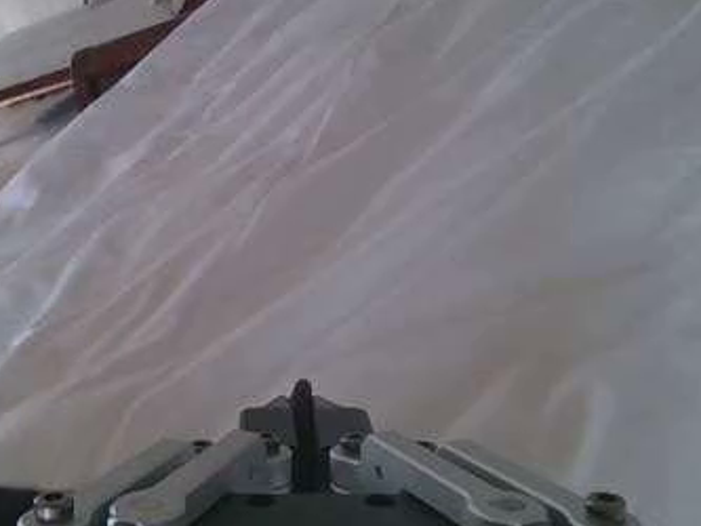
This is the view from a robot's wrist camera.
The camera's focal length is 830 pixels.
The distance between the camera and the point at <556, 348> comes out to 46 centimeters.
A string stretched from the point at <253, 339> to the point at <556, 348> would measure 20 centimeters.
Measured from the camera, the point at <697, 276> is 47 centimeters away.
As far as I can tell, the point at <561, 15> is 81 centimeters from the camera.
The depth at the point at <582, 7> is 81 centimeters.
